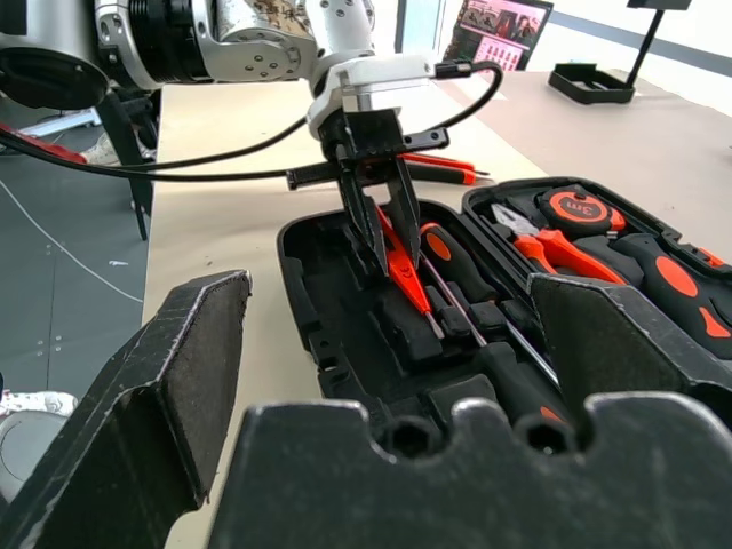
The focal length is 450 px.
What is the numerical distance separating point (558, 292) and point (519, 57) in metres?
1.023

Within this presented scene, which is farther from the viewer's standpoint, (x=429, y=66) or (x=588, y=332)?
(x=429, y=66)

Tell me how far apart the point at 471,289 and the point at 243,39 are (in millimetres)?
205

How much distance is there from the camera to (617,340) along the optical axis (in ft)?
0.229

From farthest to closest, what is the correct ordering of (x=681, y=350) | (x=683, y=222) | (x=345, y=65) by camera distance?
(x=683, y=222) > (x=345, y=65) > (x=681, y=350)

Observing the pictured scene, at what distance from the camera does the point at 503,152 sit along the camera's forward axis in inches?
19.68

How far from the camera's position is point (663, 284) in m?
0.289

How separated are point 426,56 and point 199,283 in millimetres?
202

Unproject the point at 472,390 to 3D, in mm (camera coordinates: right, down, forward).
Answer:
(54, 59, 224)

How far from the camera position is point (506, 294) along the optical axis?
28.6 centimetres

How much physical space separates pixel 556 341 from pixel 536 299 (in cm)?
1.1

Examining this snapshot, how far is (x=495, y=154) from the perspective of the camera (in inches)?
19.41

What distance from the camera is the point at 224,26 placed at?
0.261 metres

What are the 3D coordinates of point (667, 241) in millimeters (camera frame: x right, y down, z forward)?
(222, -21, 328)

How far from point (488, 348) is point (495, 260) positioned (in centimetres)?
7.8

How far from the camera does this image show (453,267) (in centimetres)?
30.0

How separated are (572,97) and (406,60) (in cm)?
54.2

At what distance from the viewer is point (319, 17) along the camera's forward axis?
0.265 metres

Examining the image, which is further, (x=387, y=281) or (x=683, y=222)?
(x=683, y=222)

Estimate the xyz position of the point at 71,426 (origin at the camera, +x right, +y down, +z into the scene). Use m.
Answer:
(-0.036, 0.019, 0.055)

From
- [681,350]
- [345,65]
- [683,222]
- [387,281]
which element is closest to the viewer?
[681,350]

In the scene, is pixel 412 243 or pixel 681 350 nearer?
pixel 681 350

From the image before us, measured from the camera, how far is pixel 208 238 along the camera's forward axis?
0.346m
